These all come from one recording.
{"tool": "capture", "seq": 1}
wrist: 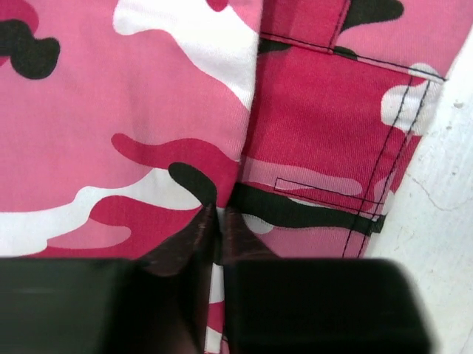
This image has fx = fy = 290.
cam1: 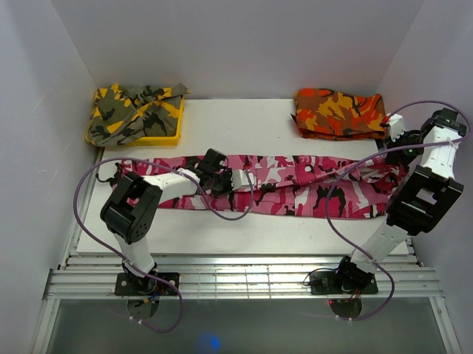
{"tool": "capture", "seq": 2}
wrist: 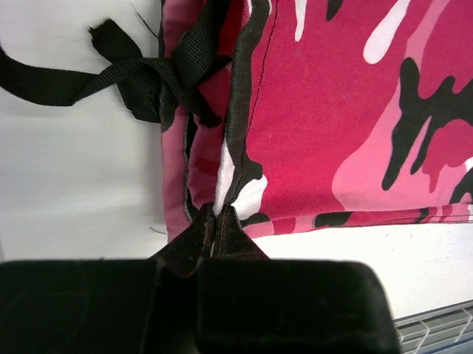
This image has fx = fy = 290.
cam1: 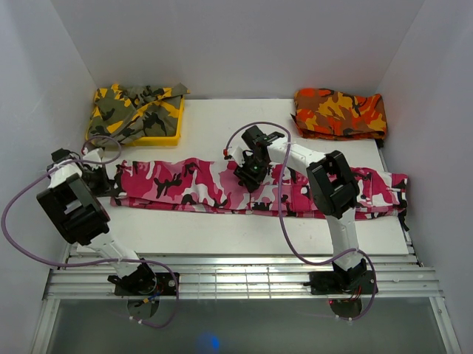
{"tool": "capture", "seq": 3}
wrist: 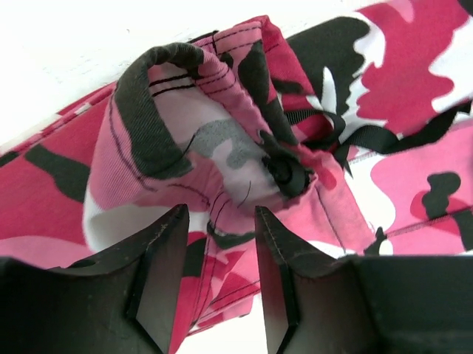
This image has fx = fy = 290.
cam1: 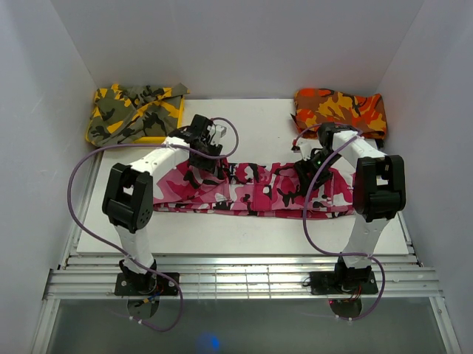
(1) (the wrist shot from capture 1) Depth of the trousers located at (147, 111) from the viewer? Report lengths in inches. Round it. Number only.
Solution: 6
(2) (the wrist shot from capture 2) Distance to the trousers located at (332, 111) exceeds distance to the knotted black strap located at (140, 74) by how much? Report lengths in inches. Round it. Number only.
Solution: 2
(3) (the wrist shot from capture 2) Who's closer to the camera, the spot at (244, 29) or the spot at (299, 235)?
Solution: spot at (244, 29)
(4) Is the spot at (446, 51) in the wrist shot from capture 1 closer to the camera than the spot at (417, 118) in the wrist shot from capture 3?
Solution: Yep
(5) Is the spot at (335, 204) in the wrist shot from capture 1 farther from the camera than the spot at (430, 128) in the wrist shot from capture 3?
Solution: Nope
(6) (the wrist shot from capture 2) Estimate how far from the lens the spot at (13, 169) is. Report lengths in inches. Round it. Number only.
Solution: 6
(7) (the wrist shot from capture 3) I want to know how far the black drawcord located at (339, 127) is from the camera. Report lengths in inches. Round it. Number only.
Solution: 7
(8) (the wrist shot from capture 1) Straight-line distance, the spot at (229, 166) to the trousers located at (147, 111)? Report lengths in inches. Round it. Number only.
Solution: 2
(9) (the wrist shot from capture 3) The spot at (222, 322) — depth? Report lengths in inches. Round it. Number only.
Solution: 10
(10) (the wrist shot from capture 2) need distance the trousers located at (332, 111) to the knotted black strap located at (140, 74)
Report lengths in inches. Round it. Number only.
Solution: 5
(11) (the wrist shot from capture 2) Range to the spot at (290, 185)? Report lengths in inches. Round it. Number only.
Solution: 8
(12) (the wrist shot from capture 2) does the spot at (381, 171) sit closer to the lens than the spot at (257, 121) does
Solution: Nope
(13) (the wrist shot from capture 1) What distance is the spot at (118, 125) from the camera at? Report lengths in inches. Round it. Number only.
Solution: 6
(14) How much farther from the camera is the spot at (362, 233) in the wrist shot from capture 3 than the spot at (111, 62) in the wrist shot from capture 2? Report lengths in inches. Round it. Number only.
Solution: 3
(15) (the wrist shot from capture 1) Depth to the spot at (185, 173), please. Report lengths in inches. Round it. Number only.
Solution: 6
